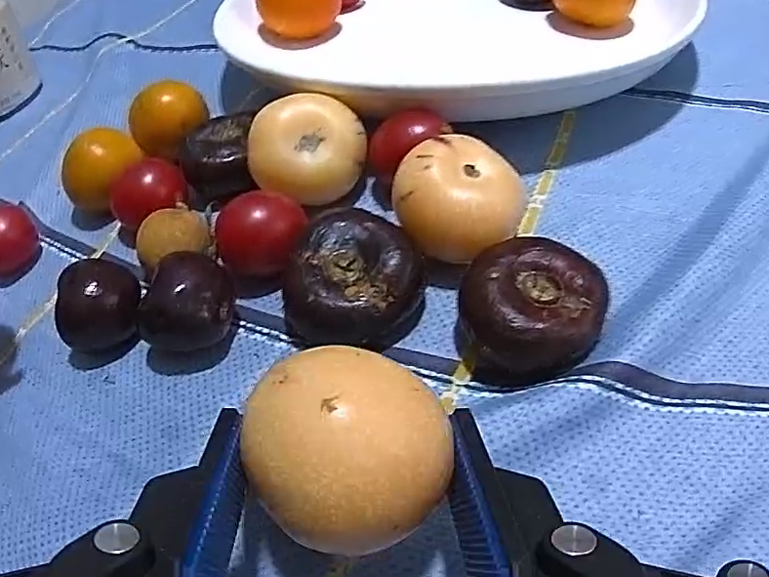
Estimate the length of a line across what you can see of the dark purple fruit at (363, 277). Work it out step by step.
Real span: about 4.1 cm
Edges: (283, 273), (424, 281)
Span in the image = sqrt((424 - 283)^2 + (281 - 273)^2) = 141 px
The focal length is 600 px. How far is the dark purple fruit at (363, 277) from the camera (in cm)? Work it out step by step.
Depth = focal length * real span / span in the image = 600 * 4.1 / 141 = 17.4 cm
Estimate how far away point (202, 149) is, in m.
0.23
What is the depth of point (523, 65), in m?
0.26
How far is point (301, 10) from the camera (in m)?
0.29
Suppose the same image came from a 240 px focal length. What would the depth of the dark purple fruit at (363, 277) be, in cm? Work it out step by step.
Depth = focal length * real span / span in the image = 240 * 4.1 / 141 = 7.0 cm
